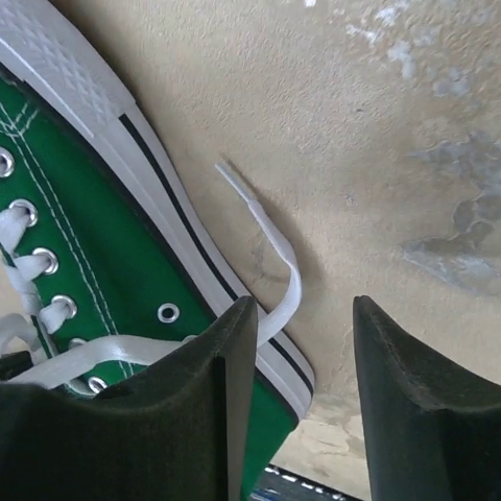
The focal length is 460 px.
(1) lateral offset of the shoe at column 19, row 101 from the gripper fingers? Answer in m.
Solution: Left 0.088 m.
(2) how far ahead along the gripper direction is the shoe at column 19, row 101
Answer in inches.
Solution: About 1.7 in.
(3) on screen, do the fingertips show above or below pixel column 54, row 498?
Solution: Above.
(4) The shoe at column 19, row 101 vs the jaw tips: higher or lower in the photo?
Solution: Higher.
